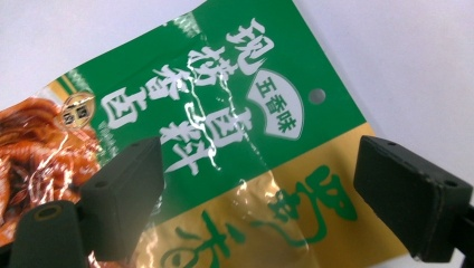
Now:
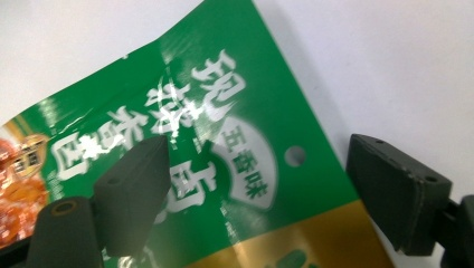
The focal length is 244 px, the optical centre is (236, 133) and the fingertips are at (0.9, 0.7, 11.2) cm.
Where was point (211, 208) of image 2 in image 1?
[249, 143]
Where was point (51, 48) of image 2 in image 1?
[83, 21]
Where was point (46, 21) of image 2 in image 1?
out of view
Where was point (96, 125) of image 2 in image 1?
[143, 81]
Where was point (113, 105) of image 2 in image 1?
[156, 64]
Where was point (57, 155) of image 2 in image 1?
[106, 108]
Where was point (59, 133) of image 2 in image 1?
[106, 89]
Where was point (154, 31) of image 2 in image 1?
[184, 6]
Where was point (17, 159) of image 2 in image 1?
[64, 114]
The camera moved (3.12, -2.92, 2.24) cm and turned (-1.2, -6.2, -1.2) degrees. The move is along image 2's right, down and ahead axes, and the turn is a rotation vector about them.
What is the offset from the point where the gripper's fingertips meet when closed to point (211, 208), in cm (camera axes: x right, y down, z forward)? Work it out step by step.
In image 1: (249, 143)
Lens distortion: small
Corrected for the turn = (249, 143) rotated by (1.2, 6.2, 1.2) degrees = (276, 139)
Parallax in y = 139 - 208 = -69 px
Pixels from centre = 139 - 133 = 6 px
Depth = (focal length × move down - pixels from centre × move ahead) / parallax = (244 × (-2.92) - 6 × 2.24) / (-69) = (-712.48 - 13.44) / (-69) = -725.92 / (-69) = 10.5 cm
Right of the camera = (x - centre x) × depth / focal length = (211 - 236) × 10.5 / 244 = -1.1 cm
Down from the camera = (y - centre y) × depth / focal length = (208 - 133) × 10.5 / 244 = 3.2 cm
Offset = (right, down, depth) - fingertips = (-1.1, 3.2, 10.5) - (0.9, 0.7, 11.2) = (-2.0, 2.5, -0.7) cm
Between the fingers? no
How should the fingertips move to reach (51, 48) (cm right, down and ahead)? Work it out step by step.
In image 1: (83, 21)
Lens distortion: small
Corrected for the turn = (83, 21) rotated by (1.2, 6.2, 1.2) degrees = (119, 19)
Parallax in x = 119 - 51 = 68 px
Pixels from centre = 119 - 236 = -117 px
Depth = (focal length × move right - pixels from centre × move ahead) / parallax = (244 × 3.12 - (-117) × 2.24) / 68 = (761.28 - (-262.08)) / 68 = 1023.36 / 68 = 15.0 cm
Right of the camera = (x - centre x) × depth / focal length = (51 - 236) × 15.0 / 244 = -11.4 cm
Down from the camera = (y - centre y) × depth / focal length = (48 - 133) × 15.0 / 244 = -5.2 cm
Offset = (right, down, depth) - fingertips = (-11.4, -5.2, 15.0) - (0.9, 0.7, 11.2) = (-12.3, -5.9, 3.8) cm
Between the fingers? no
